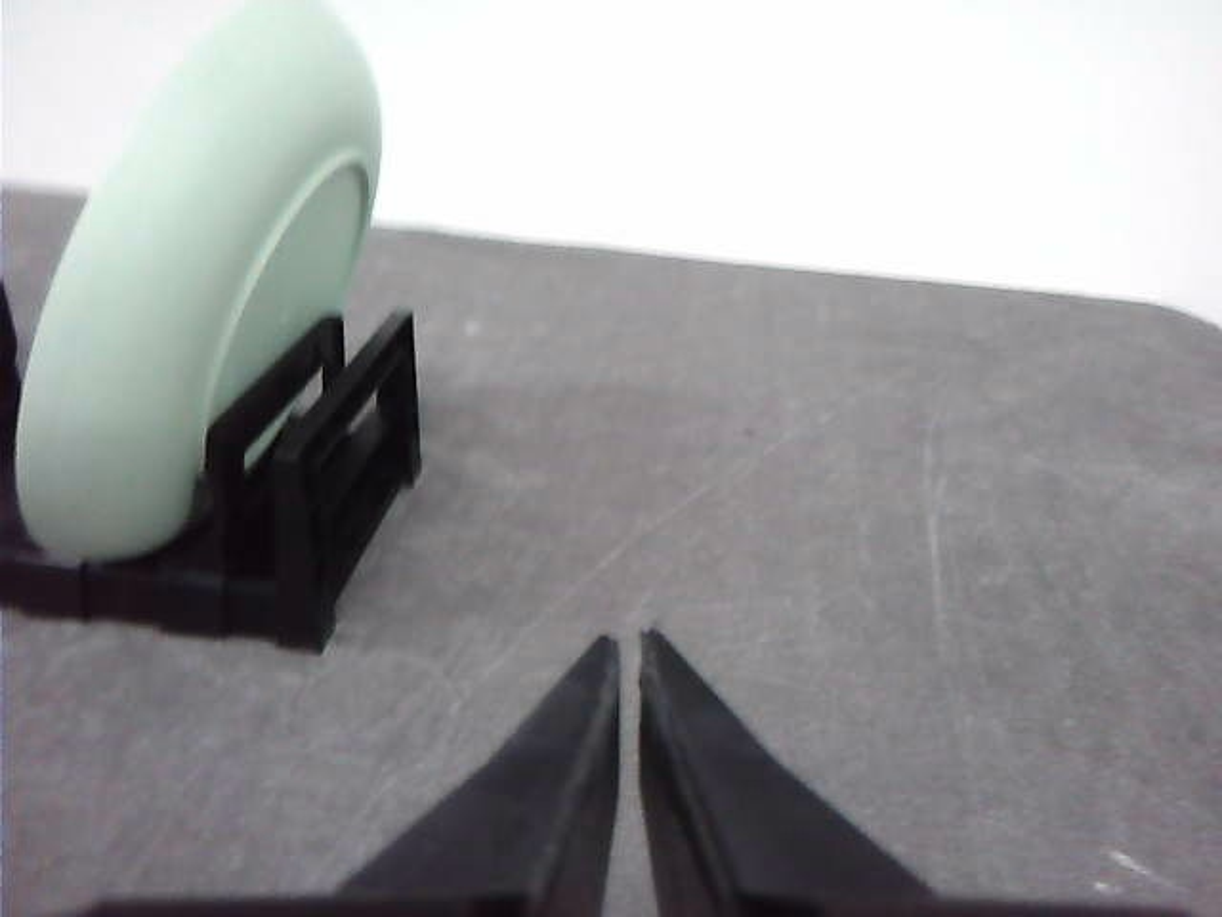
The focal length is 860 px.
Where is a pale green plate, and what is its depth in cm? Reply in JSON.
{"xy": [214, 243], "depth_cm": 22.5}
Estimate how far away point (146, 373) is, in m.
0.225
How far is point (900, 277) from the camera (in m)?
0.704
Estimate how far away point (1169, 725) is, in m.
0.300
